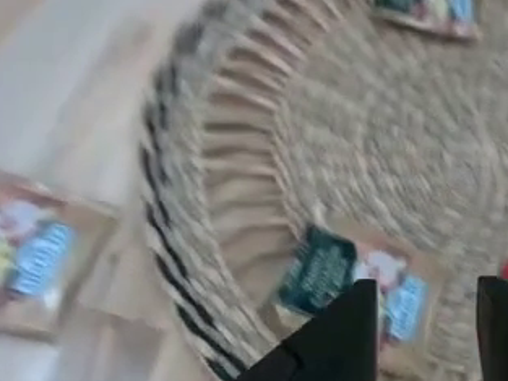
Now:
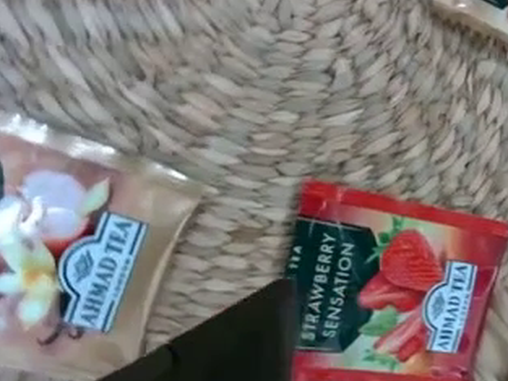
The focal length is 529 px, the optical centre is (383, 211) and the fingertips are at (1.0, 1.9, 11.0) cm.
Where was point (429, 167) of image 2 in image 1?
out of view
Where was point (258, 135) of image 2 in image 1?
[474, 240]
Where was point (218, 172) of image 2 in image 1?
[455, 259]
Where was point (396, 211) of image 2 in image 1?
out of view
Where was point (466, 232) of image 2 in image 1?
out of view
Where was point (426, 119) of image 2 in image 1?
out of view
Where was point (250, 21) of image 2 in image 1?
[463, 183]
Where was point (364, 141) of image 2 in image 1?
out of view
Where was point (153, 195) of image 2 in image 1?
[427, 267]
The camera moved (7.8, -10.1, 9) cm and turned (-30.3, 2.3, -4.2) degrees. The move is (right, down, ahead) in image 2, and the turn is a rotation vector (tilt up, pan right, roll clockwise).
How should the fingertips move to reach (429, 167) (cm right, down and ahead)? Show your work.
Match in image 1: out of view, so can't triangulate
Depth ≈ 17.7 cm
Right of the camera = (x - centre x) × depth / focal length = (429 - 383) × 17.7 / 529 = 1.5 cm
Down from the camera = (y - centre y) × depth / focal length = (167 - 211) × 17.7 / 529 = -1.5 cm
From the fingertips = (right, down, depth) - fingertips = (1.5, -1.5, 17.7) - (1.0, 1.9, 11.0) = (0.5, -3.4, 6.7) cm
Would closing now pinch that exact spot? no
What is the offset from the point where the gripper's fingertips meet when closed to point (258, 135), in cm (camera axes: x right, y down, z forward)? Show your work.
Match in image 1: (474, 240)
Lens distortion: small
With the camera's turn undone = (474, 240) rotated by (30.3, -2.3, 4.2) degrees = (470, -52)
Shift in x = 470 - 258 = 212 px
Pixels from centre = 470 - 383 = 87 px
Depth = (focal length × move right - pixels from centre × move ahead) / shift = (529 × 7.8 - 87 × 9) / 212 = (4126.2 - 783) / 212 = 3343.2 / 212 = 15.8 cm
Right of the camera = (x - centre x) × depth / focal length = (258 - 383) × 15.8 / 529 = -3.7 cm
Down from the camera = (y - centre y) × depth / focal length = (135 - 211) × 15.8 / 529 = -2.3 cm
From the fingertips = (right, down, depth) - fingertips = (-3.7, -2.3, 15.8) - (1.0, 1.9, 11.0) = (-4.7, -4.2, 4.8) cm
Would closing now pinch that exact spot? no
